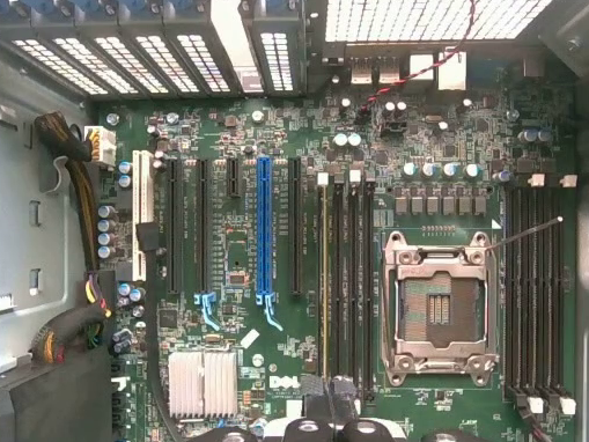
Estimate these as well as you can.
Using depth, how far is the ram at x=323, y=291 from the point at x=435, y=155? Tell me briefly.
Roughly 118 millimeters.

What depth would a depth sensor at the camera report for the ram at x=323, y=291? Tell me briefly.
I'd say 304 millimeters.

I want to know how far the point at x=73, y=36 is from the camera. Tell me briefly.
About 219 millimeters from the camera.

